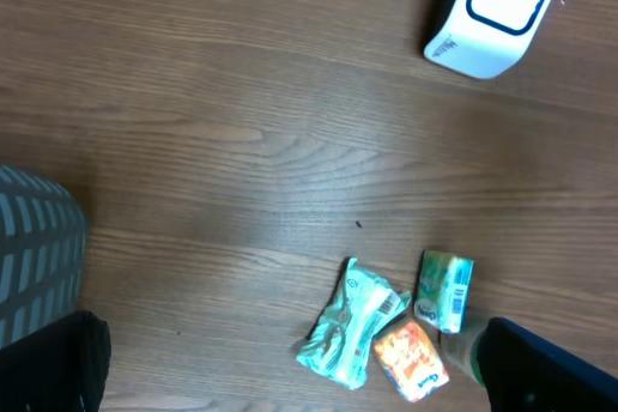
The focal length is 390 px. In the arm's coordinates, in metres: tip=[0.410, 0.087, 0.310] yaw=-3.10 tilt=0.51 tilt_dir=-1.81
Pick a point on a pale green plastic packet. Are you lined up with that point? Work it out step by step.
Pale green plastic packet: at (367, 303)
Going straight down, the gripper lands at: (242, 237)
Gap right in the picture ≈ 0.126 m
Gap up in the picture ≈ -0.064 m
Picture right, in the arm's axes = (cos(yaw), sin(yaw)) = (cos(-3.10), sin(-3.10)) = (-0.999, -0.042)
Picture up, in the arm's axes = (-sin(yaw), cos(yaw)) = (0.042, -0.999)
Move = gap right * picture right + gap up * picture up = 0.126 * (-0.999, -0.042) + (-0.064) * (0.042, -0.999) = (-0.129, 0.059) m
Target = tip + move = (0.410, 0.087) + (-0.129, 0.059) = (0.281, 0.146) m
Length of the move = sqrt((-0.129)^2 + 0.059^2) = 0.142 m
Lined up (within 0.02 m)? 0.142 >= 0.02, so no
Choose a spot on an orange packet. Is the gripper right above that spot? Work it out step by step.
Orange packet: at (404, 350)
Going straight down, the gripper lands at: (242, 237)
Gap right in the picture ≈ 0.168 m
Gap up in the picture ≈ -0.115 m
Picture right, in the arm's axes = (cos(yaw), sin(yaw)) = (cos(-3.10), sin(-3.10)) = (-0.999, -0.042)
Picture up, in the arm's axes = (-sin(yaw), cos(yaw)) = (0.042, -0.999)
Move = gap right * picture right + gap up * picture up = 0.168 * (-0.999, -0.042) + (-0.115) * (0.042, -0.999) = (-0.173, 0.108) m
Target = tip + move = (0.410, 0.087) + (-0.173, 0.108) = (0.237, 0.195) m
Length of the move = sqrt((-0.173)^2 + 0.108^2) = 0.204 m
Lined up (within 0.02 m)? 0.204 >= 0.02, so no
